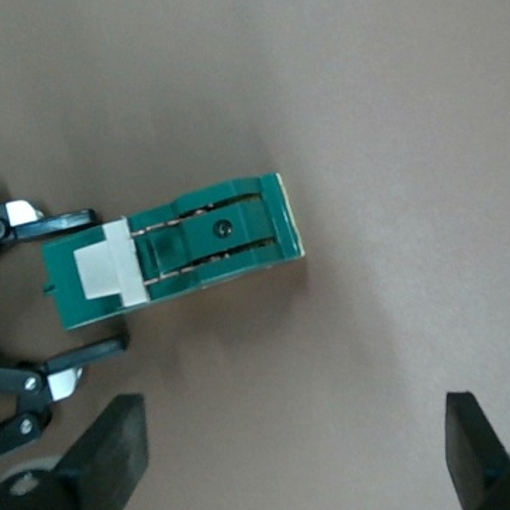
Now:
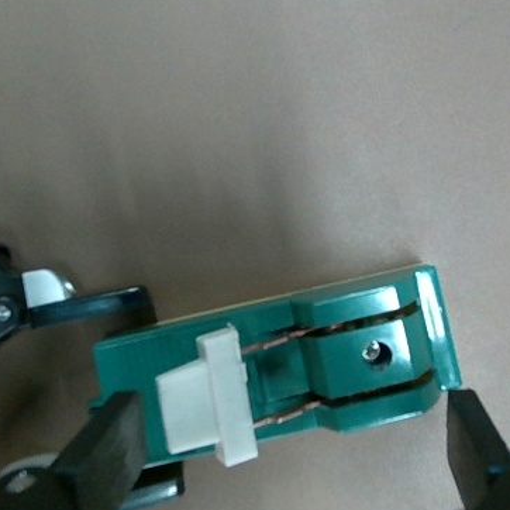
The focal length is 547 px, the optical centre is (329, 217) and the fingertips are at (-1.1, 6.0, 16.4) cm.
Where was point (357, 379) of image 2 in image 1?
[209, 245]
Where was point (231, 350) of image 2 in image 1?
[123, 230]
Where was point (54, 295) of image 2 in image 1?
[29, 217]
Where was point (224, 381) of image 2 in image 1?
[119, 251]
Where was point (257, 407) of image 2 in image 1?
[151, 273]
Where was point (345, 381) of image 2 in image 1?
[202, 248]
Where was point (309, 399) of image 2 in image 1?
[186, 265]
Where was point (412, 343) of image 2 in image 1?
[249, 219]
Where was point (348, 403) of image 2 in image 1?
[204, 262]
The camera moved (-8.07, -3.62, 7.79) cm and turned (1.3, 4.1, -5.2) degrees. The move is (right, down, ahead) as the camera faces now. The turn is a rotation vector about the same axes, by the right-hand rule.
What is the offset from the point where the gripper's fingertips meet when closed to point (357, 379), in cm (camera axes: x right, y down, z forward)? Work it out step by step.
In image 1: (209, 245)
Lens distortion: small
Corrected for the turn = (209, 245) rotated by (-1.3, -4.1, 5.2) degrees = (164, 245)
Disparity in x = 164 - 357 = -193 px
Pixels from centre = 164 - 329 = -165 px
Depth = (focal length · move right - pixels from centre · move ahead) / disparity = (547 · (-8.07) - (-165) · 7.79) / (-193) = (-4414.29 - (-1285.35)) / (-193) = -3128.94 / (-193) = 16.2 cm
Right of the camera = (x - centre x) · depth / focal length = (357 - 329) · 16.2 / 547 = 0.8 cm
Down from the camera = (y - centre y) · depth / focal length = (379 - 217) · 16.2 / 547 = 4.8 cm
Offset = (right, down, depth) - fingertips = (0.8, 4.8, 16.2) - (-1.1, 6.0, 16.4) = (1.9, -1.2, -0.2) cm
Between the fingers? maybe
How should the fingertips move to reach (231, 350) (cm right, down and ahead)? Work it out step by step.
In image 1: (123, 230)
Lens distortion: small
Corrected for the turn = (123, 230) rotated by (-1.3, -4.1, 5.2) degrees = (76, 222)
Disparity in x = 76 - 231 = -155 px
Pixels from centre = 76 - 329 = -253 px
Depth = (focal length · move right - pixels from centre · move ahead) / disparity = (547 · (-8.07) - (-253) · 7.79) / (-155) = (-4414.29 - (-1970.87)) / (-155) = -2443.42 / (-155) = 15.8 cm
Right of the camera = (x - centre x) · depth / focal length = (231 - 329) · 15.8 / 547 = -2.8 cm
Down from the camera = (y - centre y) · depth / focal length = (350 - 217) · 15.8 / 547 = 3.8 cm
Offset = (right, down, depth) - fingertips = (-2.8, 3.8, 15.8) - (-1.1, 6.0, 16.4) = (-1.7, -2.2, -0.6) cm
Between the fingers? no
